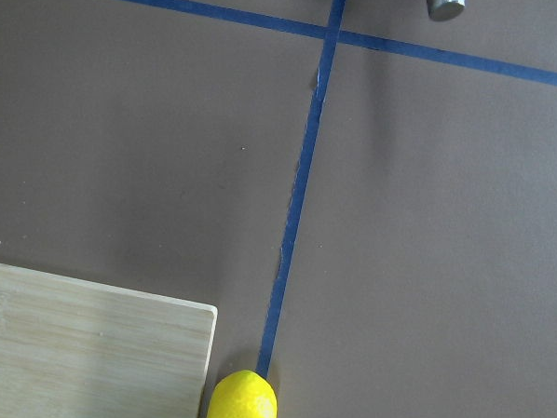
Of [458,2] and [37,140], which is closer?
[458,2]

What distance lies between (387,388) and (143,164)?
0.27 meters

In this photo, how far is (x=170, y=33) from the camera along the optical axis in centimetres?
35.1

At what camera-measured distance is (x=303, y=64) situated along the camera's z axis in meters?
0.35

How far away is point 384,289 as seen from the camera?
0.35 meters

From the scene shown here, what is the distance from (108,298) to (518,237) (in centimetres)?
33.4

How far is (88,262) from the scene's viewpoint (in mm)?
355

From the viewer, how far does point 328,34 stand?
350 millimetres

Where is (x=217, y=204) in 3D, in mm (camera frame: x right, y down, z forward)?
(-50, -4, 353)

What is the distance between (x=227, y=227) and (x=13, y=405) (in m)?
0.22

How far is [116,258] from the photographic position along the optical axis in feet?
1.16

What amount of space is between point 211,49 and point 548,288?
13.24 inches

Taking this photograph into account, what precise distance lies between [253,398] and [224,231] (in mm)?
129

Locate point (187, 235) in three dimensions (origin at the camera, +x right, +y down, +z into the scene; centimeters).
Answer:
(-7.5, 2.2, 35.4)

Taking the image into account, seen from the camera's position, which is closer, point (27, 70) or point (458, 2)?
point (458, 2)

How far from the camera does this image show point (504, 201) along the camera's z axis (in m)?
0.35

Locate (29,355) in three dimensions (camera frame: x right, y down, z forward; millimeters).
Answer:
(-200, 117, 343)

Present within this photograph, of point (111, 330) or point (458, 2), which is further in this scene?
point (111, 330)

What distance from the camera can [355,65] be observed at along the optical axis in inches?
13.79

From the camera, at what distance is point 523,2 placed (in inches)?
13.74

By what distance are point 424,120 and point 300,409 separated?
257 millimetres
